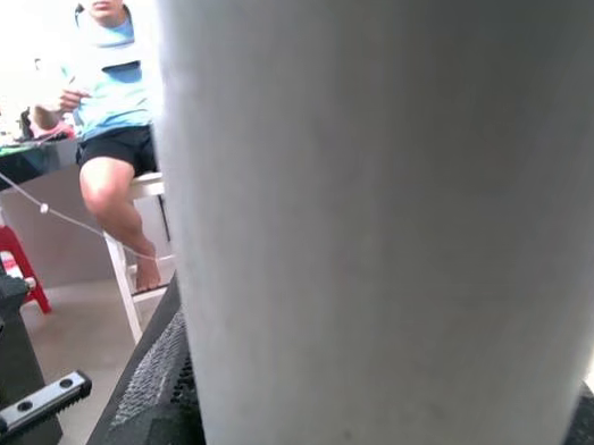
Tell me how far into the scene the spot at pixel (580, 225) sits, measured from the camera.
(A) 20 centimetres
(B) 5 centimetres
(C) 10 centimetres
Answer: (B)
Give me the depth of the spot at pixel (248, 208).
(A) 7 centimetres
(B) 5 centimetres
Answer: (B)
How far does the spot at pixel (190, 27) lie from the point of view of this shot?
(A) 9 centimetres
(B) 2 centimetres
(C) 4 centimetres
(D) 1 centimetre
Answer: (C)
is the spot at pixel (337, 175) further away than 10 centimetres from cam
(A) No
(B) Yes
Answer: (A)
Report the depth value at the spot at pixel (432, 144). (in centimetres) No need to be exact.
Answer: 4 centimetres
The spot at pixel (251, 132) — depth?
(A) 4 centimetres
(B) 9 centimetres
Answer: (A)
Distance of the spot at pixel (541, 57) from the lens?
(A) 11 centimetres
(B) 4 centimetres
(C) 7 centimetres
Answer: (B)
